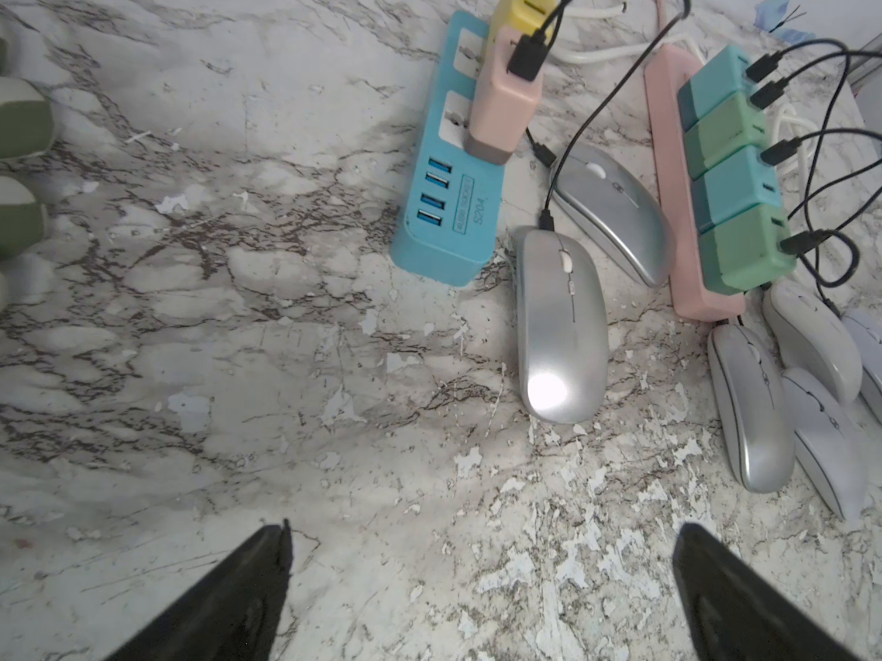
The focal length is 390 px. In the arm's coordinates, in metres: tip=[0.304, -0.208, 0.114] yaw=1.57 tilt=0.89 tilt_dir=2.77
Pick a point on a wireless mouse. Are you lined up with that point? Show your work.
Wireless mouse: at (607, 201)
Spot straight below the gripper: (383, 505)
Error right in the picture: about 0.130 m
Error up in the picture: about 0.173 m
Picture right, in the arm's axes = (cos(yaw), sin(yaw)) = (cos(1.57), sin(1.57)) = (0.001, 1.000)
Picture up, in the arm's axes = (-sin(yaw), cos(yaw)) = (-1.000, 0.001)
Move = error right * picture right + error up * picture up = 0.130 * (0.001, 1.000) + 0.173 * (-1.000, 0.001) = (-0.173, 0.130) m
Target = tip + move = (0.304, -0.208) + (-0.173, 0.130) = (0.131, -0.078) m
Length of the move = sqrt((-0.173)^2 + 0.130^2) = 0.216 m
Lined up (within 0.02 m)? 0.216 >= 0.02, so no
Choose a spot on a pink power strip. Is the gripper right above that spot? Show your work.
Pink power strip: at (697, 304)
Spot straight below the gripper: (383, 505)
Error right in the picture: about 0.205 m
Error up in the picture: about 0.116 m
Picture right, in the arm's axes = (cos(yaw), sin(yaw)) = (cos(1.57), sin(1.57)) = (0.001, 1.000)
Picture up, in the arm's axes = (-sin(yaw), cos(yaw)) = (-1.000, 0.001)
Move = error right * picture right + error up * picture up = 0.205 * (0.001, 1.000) + 0.116 * (-1.000, 0.001) = (-0.116, 0.205) m
Target = tip + move = (0.304, -0.208) + (-0.116, 0.205) = (0.188, -0.003) m
Length of the move = sqrt((-0.116)^2 + 0.205^2) = 0.236 m
Lined up (within 0.02 m)? 0.236 >= 0.02, so no
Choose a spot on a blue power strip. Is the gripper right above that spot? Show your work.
Blue power strip: at (443, 241)
Spot straight below the gripper: (383, 505)
Error right in the picture: about 0.014 m
Error up in the picture: about 0.116 m
Picture right, in the arm's axes = (cos(yaw), sin(yaw)) = (cos(1.57), sin(1.57)) = (0.001, 1.000)
Picture up, in the arm's axes = (-sin(yaw), cos(yaw)) = (-1.000, 0.001)
Move = error right * picture right + error up * picture up = 0.014 * (0.001, 1.000) + 0.116 * (-1.000, 0.001) = (-0.116, 0.014) m
Target = tip + move = (0.304, -0.208) + (-0.116, 0.014) = (0.188, -0.194) m
Length of the move = sqrt((-0.116)^2 + 0.014^2) = 0.117 m
Lined up (within 0.02 m)? 0.117 >= 0.02, so no
